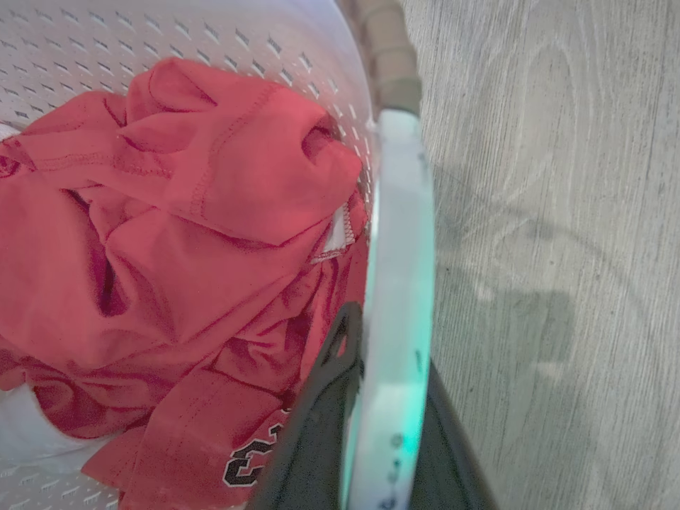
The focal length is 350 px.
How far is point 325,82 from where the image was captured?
135 mm

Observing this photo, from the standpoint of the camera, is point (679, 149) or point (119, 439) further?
point (679, 149)

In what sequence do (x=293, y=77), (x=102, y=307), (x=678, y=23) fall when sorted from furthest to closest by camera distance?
(x=678, y=23)
(x=102, y=307)
(x=293, y=77)

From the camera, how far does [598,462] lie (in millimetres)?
210

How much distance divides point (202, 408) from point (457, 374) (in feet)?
0.50

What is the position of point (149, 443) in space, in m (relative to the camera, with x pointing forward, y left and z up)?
(0.162, 0.086, -0.085)

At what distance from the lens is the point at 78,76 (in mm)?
178

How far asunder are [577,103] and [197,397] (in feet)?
0.91

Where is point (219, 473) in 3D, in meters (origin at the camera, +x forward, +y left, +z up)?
(0.161, 0.055, -0.099)

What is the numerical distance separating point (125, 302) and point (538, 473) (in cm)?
26.3

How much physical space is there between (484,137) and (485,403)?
174 mm

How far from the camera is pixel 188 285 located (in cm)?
15.9

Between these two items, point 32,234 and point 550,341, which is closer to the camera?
point 32,234

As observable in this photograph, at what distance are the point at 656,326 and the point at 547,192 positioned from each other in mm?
111

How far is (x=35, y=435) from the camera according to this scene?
0.578ft

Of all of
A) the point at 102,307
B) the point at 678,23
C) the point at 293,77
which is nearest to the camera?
the point at 293,77

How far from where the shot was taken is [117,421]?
184 mm

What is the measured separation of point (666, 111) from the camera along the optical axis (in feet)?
0.66

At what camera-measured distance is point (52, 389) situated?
18.8cm

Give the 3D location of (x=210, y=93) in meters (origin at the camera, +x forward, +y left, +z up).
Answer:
(0.147, 0.054, 0.067)

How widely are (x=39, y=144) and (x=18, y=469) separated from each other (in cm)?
16.0

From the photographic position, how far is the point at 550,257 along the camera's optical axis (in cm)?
21.4

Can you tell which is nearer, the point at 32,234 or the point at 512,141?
the point at 32,234
